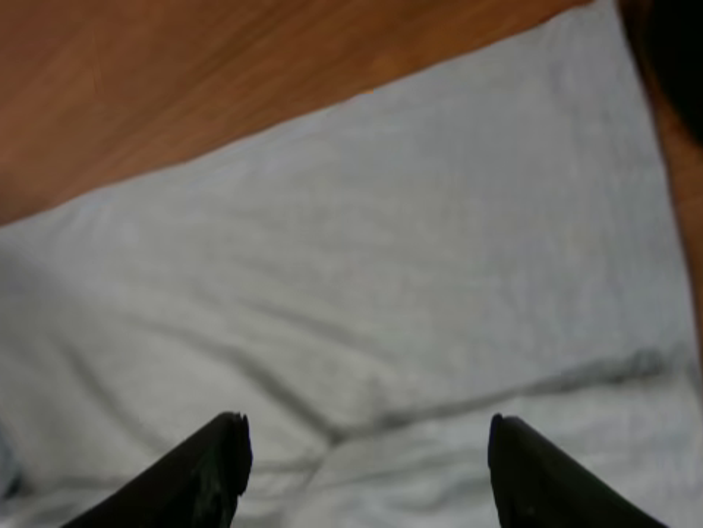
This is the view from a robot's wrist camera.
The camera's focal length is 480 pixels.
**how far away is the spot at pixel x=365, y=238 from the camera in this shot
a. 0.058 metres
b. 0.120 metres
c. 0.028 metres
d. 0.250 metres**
d

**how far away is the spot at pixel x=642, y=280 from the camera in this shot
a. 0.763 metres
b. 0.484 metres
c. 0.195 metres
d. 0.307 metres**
c

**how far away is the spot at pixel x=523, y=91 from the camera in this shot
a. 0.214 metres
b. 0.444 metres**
a

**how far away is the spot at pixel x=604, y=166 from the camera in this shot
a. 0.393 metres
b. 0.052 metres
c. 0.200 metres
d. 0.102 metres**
c

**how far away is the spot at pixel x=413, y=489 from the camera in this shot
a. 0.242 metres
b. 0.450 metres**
a

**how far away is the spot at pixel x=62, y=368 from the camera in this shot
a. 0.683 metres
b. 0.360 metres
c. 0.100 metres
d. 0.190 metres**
b

